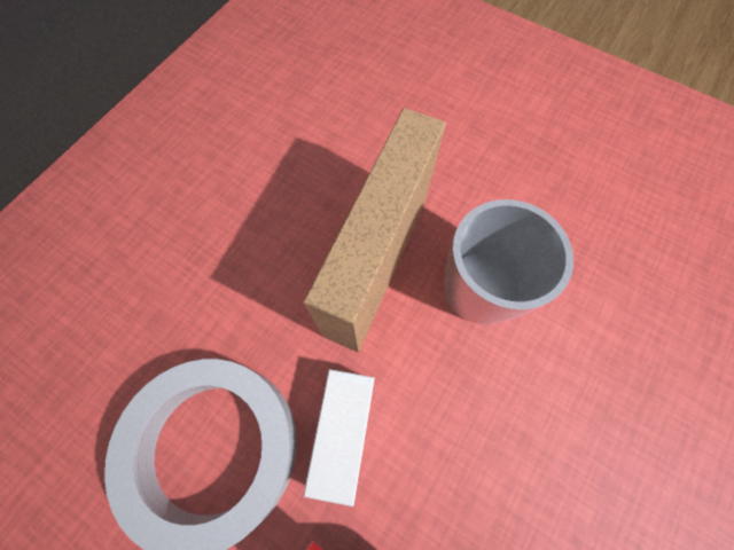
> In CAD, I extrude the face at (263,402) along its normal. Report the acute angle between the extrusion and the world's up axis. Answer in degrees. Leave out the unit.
0
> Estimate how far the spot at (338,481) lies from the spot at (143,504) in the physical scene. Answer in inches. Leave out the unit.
4.4
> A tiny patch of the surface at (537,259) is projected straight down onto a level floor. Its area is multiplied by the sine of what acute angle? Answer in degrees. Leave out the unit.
5
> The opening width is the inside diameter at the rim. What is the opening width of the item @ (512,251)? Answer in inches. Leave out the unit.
2.4
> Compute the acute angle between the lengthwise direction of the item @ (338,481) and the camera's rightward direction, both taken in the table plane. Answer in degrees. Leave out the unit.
80
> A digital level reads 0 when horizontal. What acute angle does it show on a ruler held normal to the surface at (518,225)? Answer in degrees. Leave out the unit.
4
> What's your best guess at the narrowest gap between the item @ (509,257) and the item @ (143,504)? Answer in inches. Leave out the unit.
5.1
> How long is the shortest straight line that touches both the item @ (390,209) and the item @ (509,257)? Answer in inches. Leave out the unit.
1.2
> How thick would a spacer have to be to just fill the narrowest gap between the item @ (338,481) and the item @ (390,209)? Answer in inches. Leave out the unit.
0.7
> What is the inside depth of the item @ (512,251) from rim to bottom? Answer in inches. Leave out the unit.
2.4
